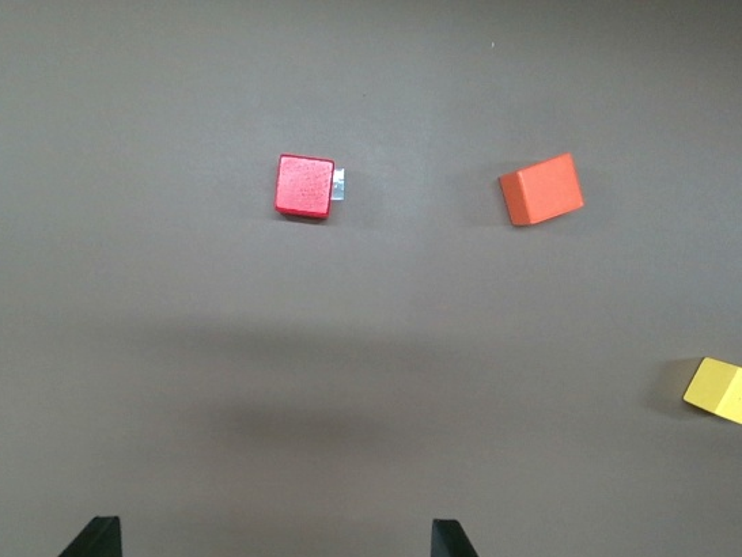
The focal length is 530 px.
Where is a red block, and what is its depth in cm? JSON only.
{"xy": [305, 177], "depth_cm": 46.6}
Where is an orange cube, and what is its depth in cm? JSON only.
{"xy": [541, 190], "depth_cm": 46.5}
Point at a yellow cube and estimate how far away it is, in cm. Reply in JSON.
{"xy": [716, 386], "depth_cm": 50.5}
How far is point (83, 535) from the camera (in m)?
0.132
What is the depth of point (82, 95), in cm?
50.0
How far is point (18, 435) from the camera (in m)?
0.559
